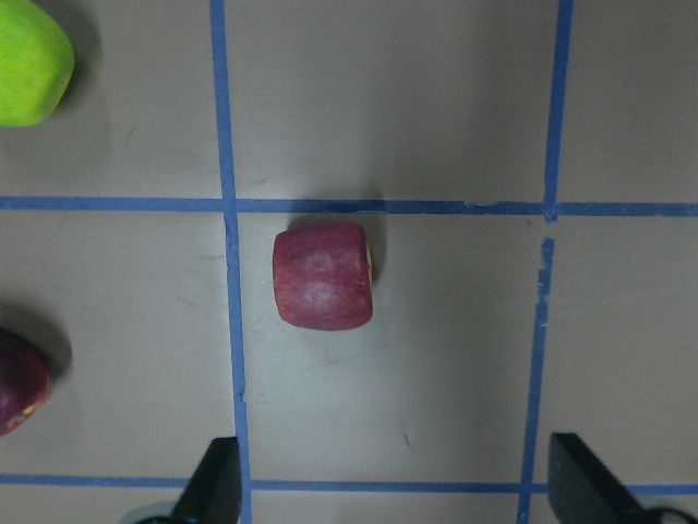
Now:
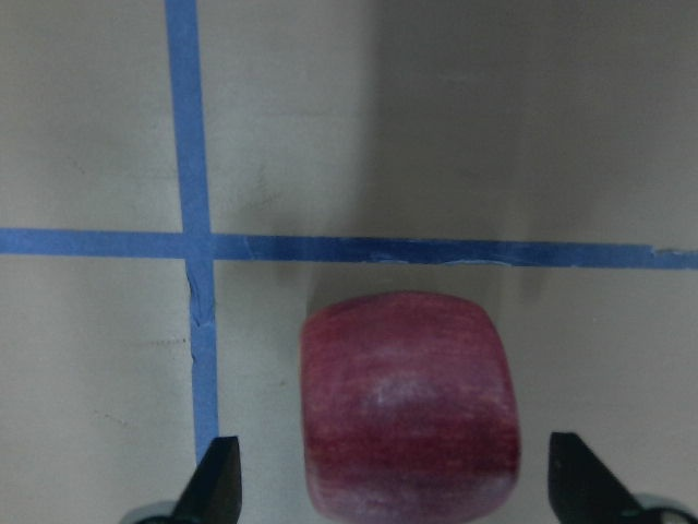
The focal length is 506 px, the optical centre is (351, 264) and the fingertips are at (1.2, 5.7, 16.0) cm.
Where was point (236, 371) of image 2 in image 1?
[249, 274]
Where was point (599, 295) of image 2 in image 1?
[439, 229]
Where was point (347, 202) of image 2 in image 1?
[301, 181]
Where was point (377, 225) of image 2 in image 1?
[318, 193]
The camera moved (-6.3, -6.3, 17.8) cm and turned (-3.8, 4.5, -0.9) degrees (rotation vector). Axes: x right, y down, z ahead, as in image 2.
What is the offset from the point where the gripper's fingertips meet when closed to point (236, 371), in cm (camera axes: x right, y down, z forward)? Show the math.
In image 1: (249, 274)
Lens distortion: small
Without the rotation = (249, 274) rotated by (3.8, -4.5, 0.9) degrees = (207, 238)
Shift in y = 238 − 371 = -133 px
Pixels from centre = 238 − 264 = -26 px
Depth = (focal length × move down − pixels from centre × move ahead) ÷ shift = (506 × (-6.3) − (-26) × 17.8) ÷ (-133) = (-3187.8 − (-462.8)) ÷ (-133) = -2725 ÷ (-133) = 20.5 cm
Right of the camera = (x − centre x) × depth ÷ focal length = (236 − 351) × 20.5 ÷ 506 = -4.7 cm
Down from the camera = (y − centre y) × depth ÷ focal length = (371 − 264) × 20.5 ÷ 506 = 4.3 cm
Offset = (right, down, depth) − fingertips = (-4.7, 4.3, 20.5) − (1.2, 5.7, 16.0) = (-5.9, -1.4, 4.5) cm
Between the fingers? no
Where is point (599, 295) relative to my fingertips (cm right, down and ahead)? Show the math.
In image 1: (439, 229)
Lens distortion: small
Without the rotation = (439, 229) rotated by (3.8, -4.5, 0.9) degrees = (400, 197)
Shift in x = 400 − 599 = -199 px
Pixels from centre = 400 − 351 = 49 px
Depth = (focal length × move right − pixels from centre × move ahead) ÷ shift = (506 × (-6.3) − 49 × 17.8) ÷ (-199) = (-3187.8 − 872.2) ÷ (-199) = -4060 ÷ (-199) = 20.4 cm
Right of the camera = (x − centre x) × depth ÷ focal length = (599 − 351) × 20.4 ÷ 506 = 10.0 cm
Down from the camera = (y − centre y) × depth ÷ focal length = (295 − 264) × 20.4 ÷ 506 = 1.2 cm
Offset = (right, down, depth) − fingertips = (10.0, 1.2, 20.4) − (1.2, 5.7, 16.0) = (8.8, -4.5, 4.4) cm
Between the fingers? no
